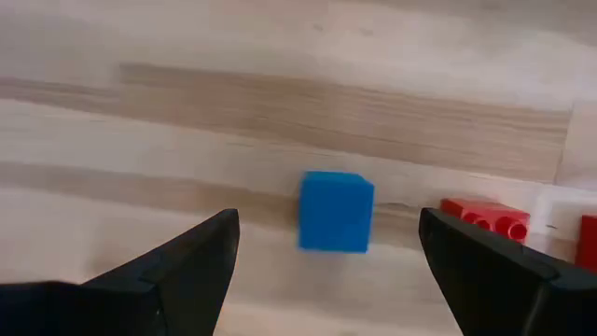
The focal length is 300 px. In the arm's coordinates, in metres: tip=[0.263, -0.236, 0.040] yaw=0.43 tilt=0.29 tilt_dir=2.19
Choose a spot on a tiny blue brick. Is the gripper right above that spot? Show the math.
Tiny blue brick: at (337, 192)
Where the gripper would land: (332, 210)
Gap right in the image ≈ 0.002 m
Gap up in the image ≈ 0.008 m
Image right, in the arm's axes = (cos(yaw), sin(yaw)) = (cos(0.43), sin(0.43)) = (0.909, 0.417)
Image up, in the arm's axes = (-sin(yaw), cos(yaw)) = (-0.417, 0.909)
Move = gap right · image right + gap up · image up = 0.002 · (0.909, 0.417) + 0.008 · (-0.417, 0.909) = (-0.002, 0.008) m
Goal = tip + move = (0.263, -0.236) + (-0.002, 0.008) = (0.261, -0.228) m
Length of the move = √((-0.002)² + 0.008²) = 0.008 m
Lined up (within 0.02 m)? 0.008 < 0.02, so yes
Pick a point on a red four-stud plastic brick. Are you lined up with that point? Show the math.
Red four-stud plastic brick: at (496, 217)
Where the gripper would land: (332, 210)
Gap right in the image ≈ 0.074 m
Gap up in the image ≈ -0.006 m
Image right, in the arm's axes = (cos(yaw), sin(yaw)) = (cos(0.43), sin(0.43)) = (0.909, 0.417)
Image up, in the arm's axes = (-sin(yaw), cos(yaw)) = (-0.417, 0.909)
Move = gap right · image right + gap up · image up = 0.074 · (0.909, 0.417) + (-0.006) · (-0.417, 0.909) = (0.070, 0.025) m
Goal = tip + move = (0.263, -0.236) + (0.070, 0.025) = (0.333, -0.211) m
Length of the move = √(0.070² + 0.025²) = 0.074 m
Lined up (within 0.02 m)? 0.074 ≥ 0.02, so no
